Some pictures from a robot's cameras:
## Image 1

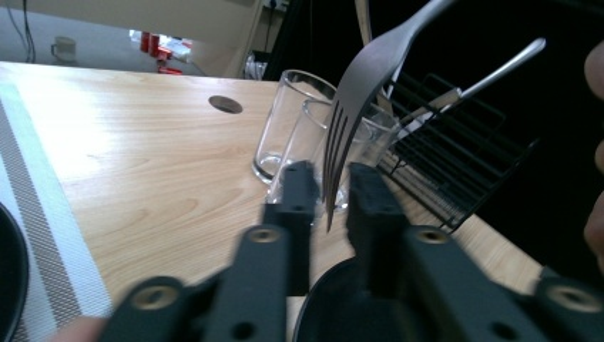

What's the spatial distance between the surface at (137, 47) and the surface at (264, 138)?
Roughly 2.205 m.
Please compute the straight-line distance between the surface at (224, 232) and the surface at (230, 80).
Looks like 0.333 m.
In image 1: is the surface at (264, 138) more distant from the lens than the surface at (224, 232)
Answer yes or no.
yes
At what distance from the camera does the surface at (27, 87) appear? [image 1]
About 0.304 m from the camera.
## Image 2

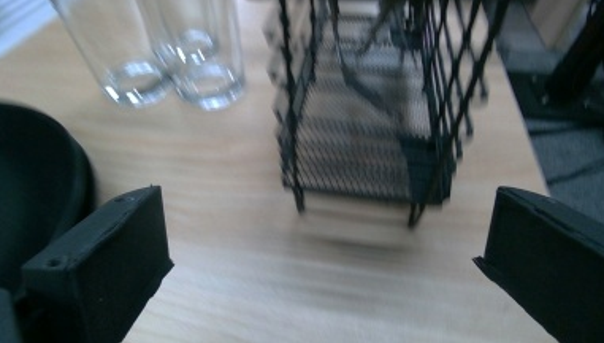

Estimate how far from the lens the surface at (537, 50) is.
Close to 1.585 m.
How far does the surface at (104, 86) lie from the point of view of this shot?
Depth: 0.261 m.
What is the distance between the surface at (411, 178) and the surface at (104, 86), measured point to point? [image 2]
The distance is about 0.234 m.
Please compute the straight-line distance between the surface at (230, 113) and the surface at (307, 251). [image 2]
Just about 0.131 m.
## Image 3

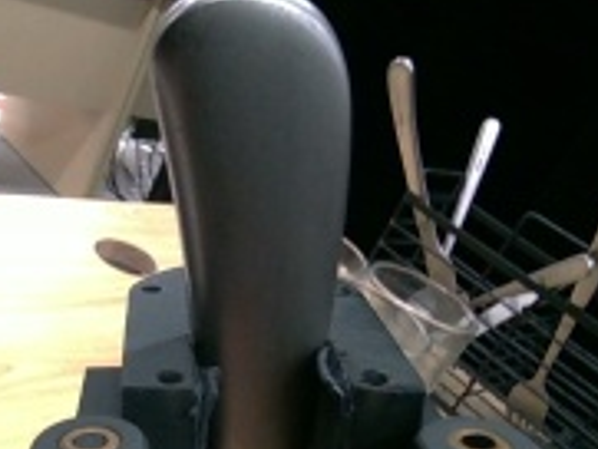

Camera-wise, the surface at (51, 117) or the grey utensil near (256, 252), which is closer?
the grey utensil near (256, 252)
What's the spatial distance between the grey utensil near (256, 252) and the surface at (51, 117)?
2.282 m or so.
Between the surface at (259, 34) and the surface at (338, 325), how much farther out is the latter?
My estimate is 0.020 m.
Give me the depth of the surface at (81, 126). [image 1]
The camera is 0.290 m from the surface at (81, 126).
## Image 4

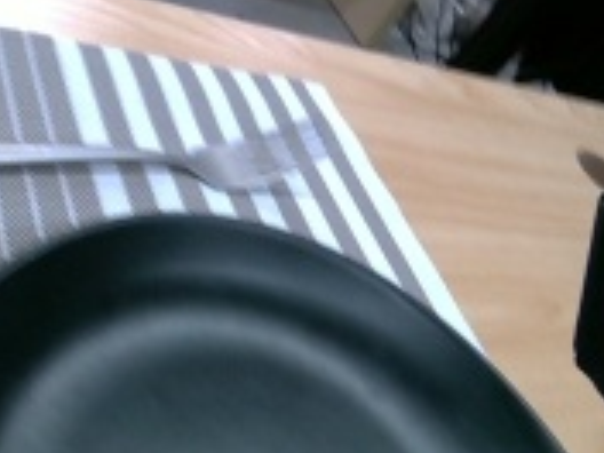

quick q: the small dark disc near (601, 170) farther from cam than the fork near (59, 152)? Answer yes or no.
yes
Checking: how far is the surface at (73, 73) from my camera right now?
Around 0.294 m.
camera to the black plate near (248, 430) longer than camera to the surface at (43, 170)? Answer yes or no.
no
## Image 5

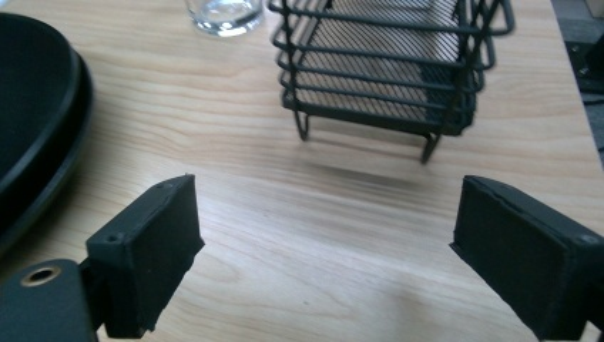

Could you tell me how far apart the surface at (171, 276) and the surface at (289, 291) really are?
My estimate is 0.058 m.
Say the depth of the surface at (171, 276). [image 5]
Depth: 0.077 m.
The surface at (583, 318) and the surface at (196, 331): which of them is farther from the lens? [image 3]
That's the surface at (583, 318).
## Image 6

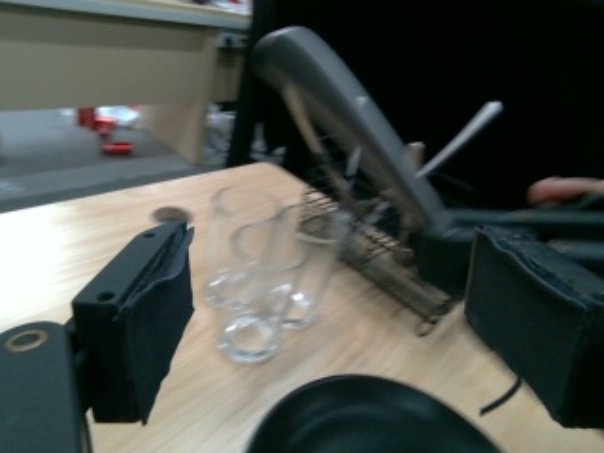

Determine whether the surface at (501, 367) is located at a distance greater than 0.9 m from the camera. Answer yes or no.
no
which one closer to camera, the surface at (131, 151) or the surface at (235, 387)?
The surface at (235, 387) is closest.
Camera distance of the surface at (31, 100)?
That's 1.415 m.
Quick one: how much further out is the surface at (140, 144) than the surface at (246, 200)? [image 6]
1.783 m.
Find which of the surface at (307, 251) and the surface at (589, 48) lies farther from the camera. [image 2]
The surface at (589, 48) is deeper.
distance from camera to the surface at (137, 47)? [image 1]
About 2.075 m.
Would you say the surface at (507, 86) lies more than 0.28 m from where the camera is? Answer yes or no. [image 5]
no
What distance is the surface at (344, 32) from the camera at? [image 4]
Depth: 2.134 m.
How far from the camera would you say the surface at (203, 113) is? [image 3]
That's 0.076 m.
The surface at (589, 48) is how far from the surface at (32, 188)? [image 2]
It comes to 1.525 m.
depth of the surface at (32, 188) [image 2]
It's 0.196 m away.
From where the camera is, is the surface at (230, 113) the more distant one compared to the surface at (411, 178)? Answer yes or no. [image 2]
yes
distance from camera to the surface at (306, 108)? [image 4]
About 0.372 m.
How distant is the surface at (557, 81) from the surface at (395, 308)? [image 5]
The distance is about 0.171 m.
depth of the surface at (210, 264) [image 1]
Close to 0.227 m.
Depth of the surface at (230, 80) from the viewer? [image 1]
0.515 m from the camera.
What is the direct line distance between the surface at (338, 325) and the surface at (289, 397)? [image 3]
I get 0.012 m.
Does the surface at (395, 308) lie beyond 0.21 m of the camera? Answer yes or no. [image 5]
no
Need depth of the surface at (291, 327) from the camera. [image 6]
Around 0.407 m.
